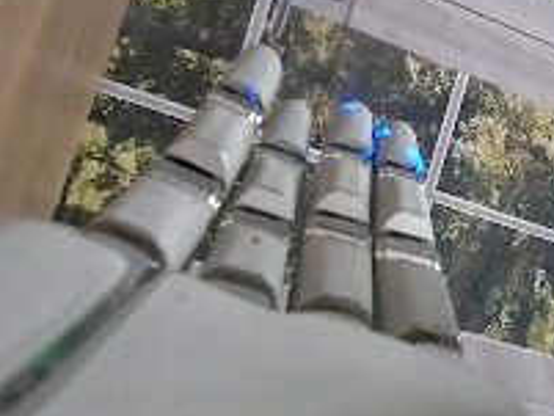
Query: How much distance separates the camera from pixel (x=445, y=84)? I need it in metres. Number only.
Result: 0.569
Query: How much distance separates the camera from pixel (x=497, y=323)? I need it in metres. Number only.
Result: 0.602
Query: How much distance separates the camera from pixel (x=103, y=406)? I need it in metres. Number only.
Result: 0.066
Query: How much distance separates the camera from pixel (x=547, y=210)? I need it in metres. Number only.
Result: 0.588
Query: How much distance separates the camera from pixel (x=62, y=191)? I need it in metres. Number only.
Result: 0.574
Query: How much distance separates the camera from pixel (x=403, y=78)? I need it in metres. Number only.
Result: 0.567
